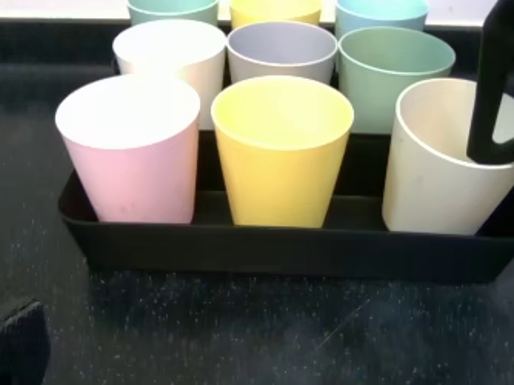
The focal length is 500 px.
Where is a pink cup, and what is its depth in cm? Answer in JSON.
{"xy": [126, 116], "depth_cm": 28.1}
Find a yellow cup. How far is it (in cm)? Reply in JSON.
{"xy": [280, 114], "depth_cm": 30.1}
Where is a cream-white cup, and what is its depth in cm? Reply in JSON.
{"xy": [445, 191], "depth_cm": 25.1}
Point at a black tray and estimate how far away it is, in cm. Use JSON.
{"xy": [350, 248], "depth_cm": 26.5}
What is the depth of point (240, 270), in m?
0.284
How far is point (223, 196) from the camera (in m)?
0.337
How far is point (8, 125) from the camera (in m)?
0.412
